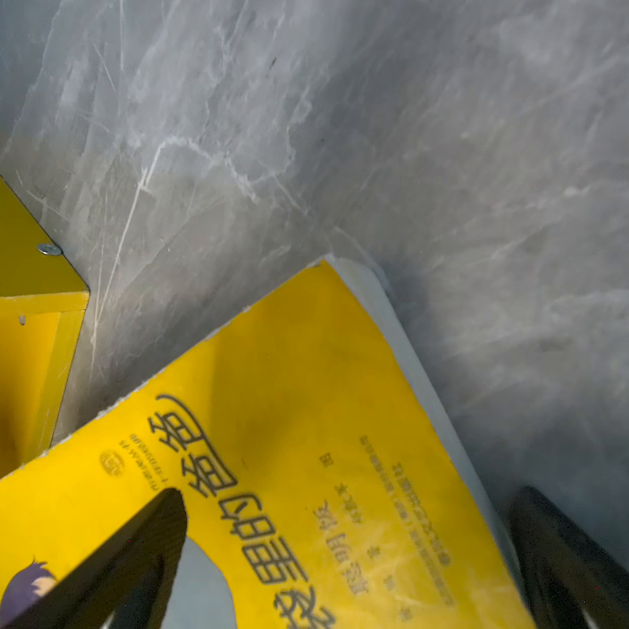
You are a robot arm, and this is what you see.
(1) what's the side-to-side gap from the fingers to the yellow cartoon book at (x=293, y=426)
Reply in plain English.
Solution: Around 14 millimetres to the left.
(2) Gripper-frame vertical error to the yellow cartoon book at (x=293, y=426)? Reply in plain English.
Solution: 15 millimetres up relative to the gripper axis.
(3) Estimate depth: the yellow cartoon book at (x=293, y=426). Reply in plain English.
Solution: I'd say 98 millimetres.
